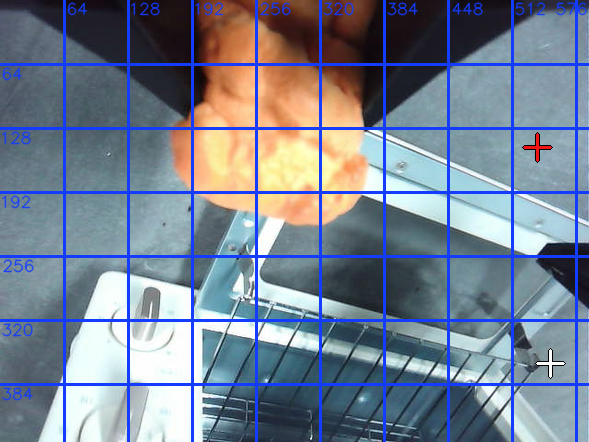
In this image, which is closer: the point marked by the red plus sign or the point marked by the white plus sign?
the point marked by the red plus sign
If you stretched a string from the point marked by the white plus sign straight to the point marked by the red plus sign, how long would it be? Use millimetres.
268 mm
